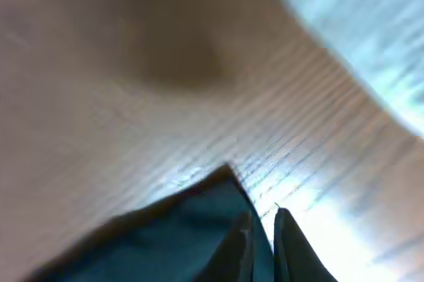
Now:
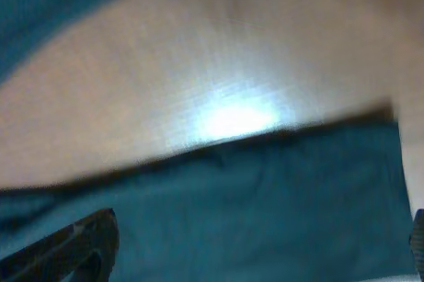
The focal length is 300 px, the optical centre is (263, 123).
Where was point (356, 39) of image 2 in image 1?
[113, 211]
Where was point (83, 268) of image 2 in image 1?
on the gripper
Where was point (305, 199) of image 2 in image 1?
out of view
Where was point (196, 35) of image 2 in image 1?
out of view
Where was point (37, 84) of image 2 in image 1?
out of view
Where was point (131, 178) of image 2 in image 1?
out of view
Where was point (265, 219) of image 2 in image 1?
out of view
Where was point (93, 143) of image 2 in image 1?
out of view
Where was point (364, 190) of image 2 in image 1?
out of view
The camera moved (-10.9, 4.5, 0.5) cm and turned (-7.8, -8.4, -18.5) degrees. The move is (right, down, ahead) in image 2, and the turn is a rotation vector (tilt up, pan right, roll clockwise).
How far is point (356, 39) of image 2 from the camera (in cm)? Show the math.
Match in image 1: (113, 211)
Lens distortion: small
Without the rotation = (113, 211) rotated by (7.8, 8.4, 18.5) degrees = (154, 124)
Shift in x = 154 − 356 = -202 px
Pixels from centre = 154 − 263 = -109 px
Depth = (focal length × move right − pixels from centre × move ahead) / shift = (300 × (-10.9) − (-109) × 0.5) / (-202) = (-3270 − (-54.5)) / (-202) = -3215.5 / (-202) = 15.9 cm
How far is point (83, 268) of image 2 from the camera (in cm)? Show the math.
Match in image 1: it moves with the camera, so can't triangulate
Depth ≈ 7.9 cm
